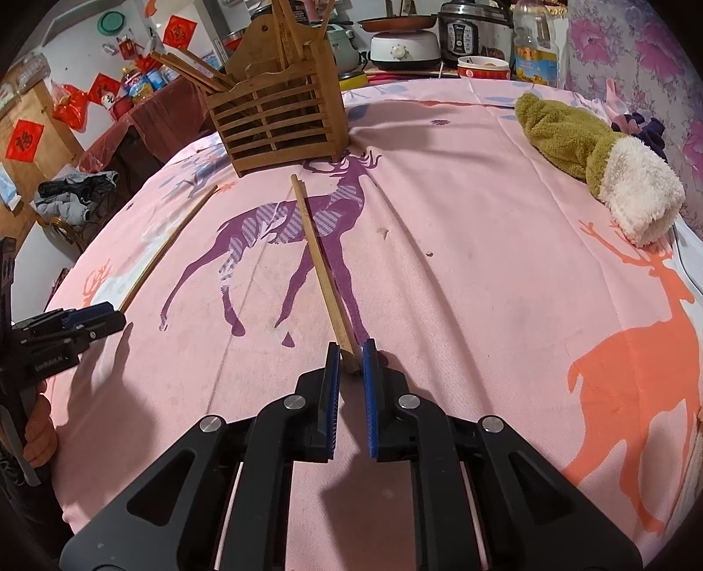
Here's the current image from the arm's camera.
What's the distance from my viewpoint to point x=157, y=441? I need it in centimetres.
About 10.9 centimetres from the camera.
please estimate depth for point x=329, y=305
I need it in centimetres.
Its depth is about 14.8 centimetres.
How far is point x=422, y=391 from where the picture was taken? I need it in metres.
About 0.108 metres.
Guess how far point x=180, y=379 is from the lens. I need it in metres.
The camera is 0.135 metres from point x=180, y=379.
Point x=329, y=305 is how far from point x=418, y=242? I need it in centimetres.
That's roughly 6.6 centimetres.
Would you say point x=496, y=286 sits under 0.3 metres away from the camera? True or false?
True.
